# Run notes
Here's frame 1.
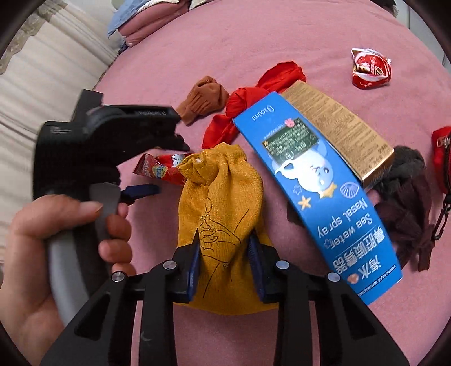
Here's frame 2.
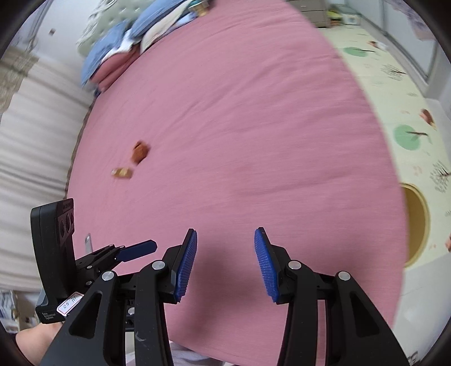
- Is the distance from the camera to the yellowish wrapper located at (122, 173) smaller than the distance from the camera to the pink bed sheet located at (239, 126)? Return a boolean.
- false
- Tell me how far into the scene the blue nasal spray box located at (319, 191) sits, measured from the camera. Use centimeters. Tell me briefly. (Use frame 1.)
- Depth: 9.9 cm.
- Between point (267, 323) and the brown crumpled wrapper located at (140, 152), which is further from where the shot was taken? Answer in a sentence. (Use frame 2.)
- The brown crumpled wrapper located at (140, 152) is the farther one.
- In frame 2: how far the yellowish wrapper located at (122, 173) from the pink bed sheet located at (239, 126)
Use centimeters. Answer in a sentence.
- It's about 41.3 cm.
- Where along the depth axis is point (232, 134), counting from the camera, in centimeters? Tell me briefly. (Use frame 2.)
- Estimated at 35.1 cm.
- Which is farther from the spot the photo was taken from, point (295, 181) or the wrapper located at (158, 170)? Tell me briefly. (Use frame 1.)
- Looks like the wrapper located at (158, 170).
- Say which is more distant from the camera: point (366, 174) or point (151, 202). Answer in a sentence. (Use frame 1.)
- Point (151, 202) is deeper.
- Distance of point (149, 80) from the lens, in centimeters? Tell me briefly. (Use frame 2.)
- Depth: 66.3 cm.
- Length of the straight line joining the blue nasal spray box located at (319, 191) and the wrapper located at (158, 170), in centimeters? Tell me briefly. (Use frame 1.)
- Somewhere around 19.1 cm.
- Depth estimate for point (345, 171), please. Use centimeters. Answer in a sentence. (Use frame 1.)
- It's about 9.3 cm away.
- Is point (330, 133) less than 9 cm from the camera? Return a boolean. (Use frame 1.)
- false
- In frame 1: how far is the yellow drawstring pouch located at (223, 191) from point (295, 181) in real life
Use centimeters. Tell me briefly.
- About 4.7 cm.
